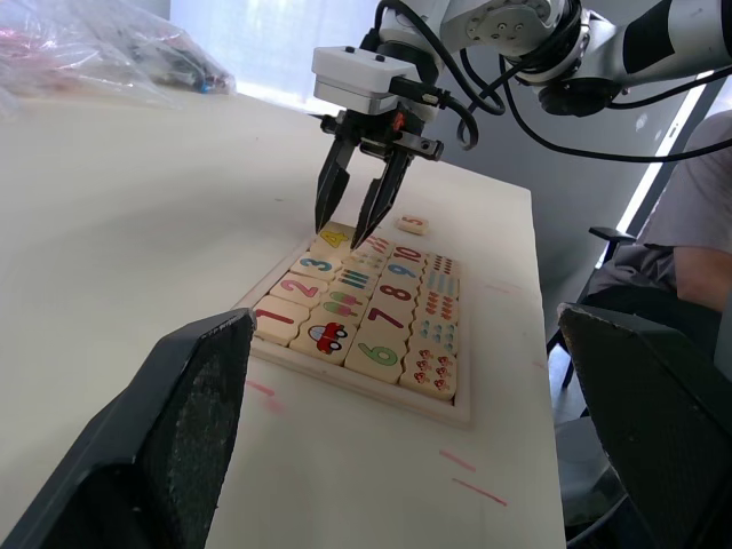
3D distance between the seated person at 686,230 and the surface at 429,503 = 0.947 meters.
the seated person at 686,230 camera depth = 0.875 meters.
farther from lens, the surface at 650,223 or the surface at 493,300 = The surface at 650,223.
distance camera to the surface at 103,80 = 0.561 meters.
